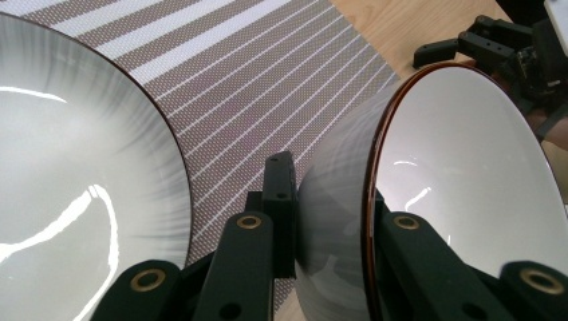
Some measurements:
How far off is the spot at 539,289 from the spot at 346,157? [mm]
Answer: Around 49 mm.
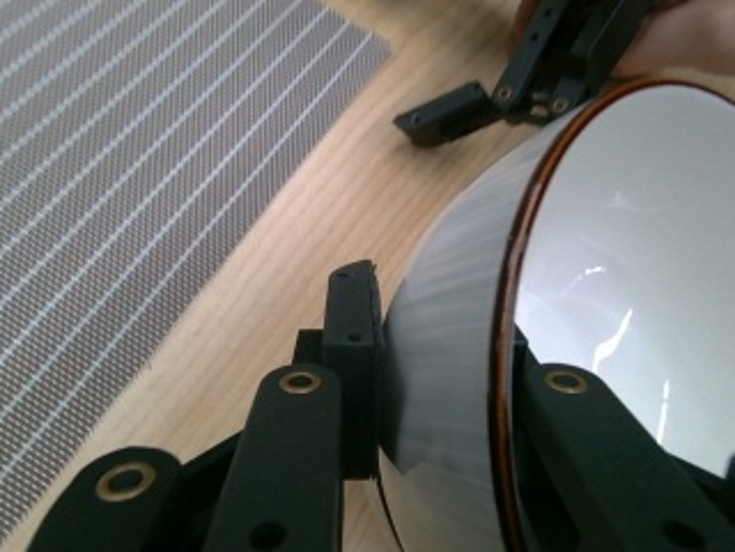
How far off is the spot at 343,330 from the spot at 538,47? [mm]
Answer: Around 153 mm.
